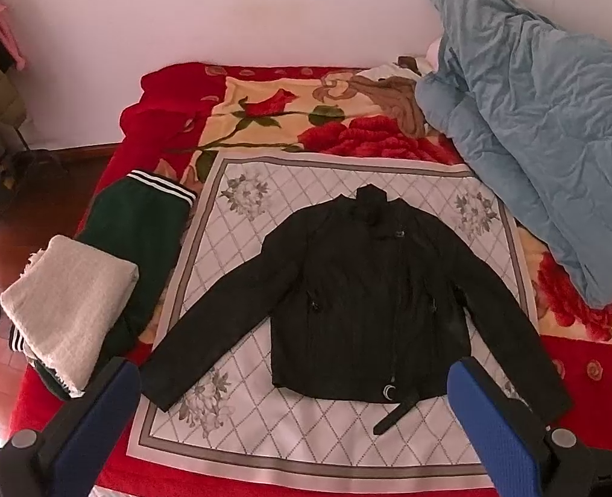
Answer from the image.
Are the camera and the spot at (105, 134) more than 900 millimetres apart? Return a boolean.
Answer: True
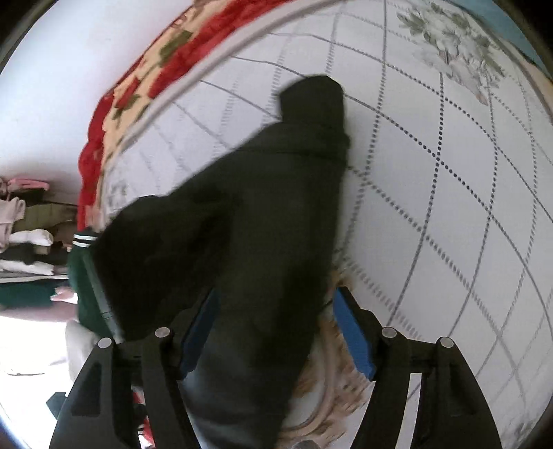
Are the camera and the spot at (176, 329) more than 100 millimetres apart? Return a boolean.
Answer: False
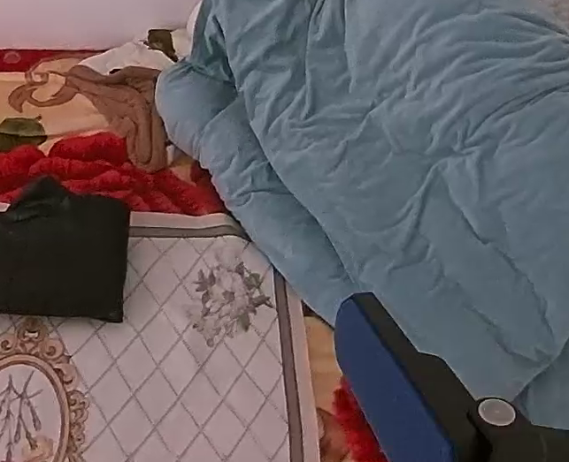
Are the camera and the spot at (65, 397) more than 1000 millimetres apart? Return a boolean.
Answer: False
